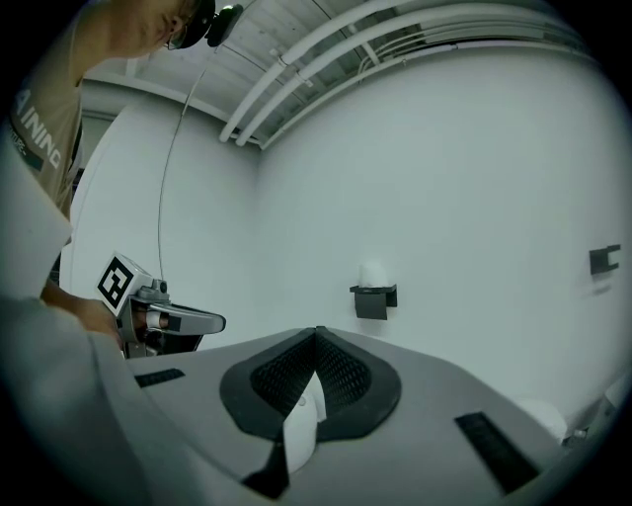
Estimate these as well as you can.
Query: Distance of pixel <392, 164> from the lens? A rough figure will do.
Result: 607 mm
Query: Can you tell how far pixel <225, 246> is from the camera? A rough figure will do.
Result: 1125 mm
Query: What's the z-distance of pixel <251, 126> from the camera? A rough figure will do.
Result: 1070 mm
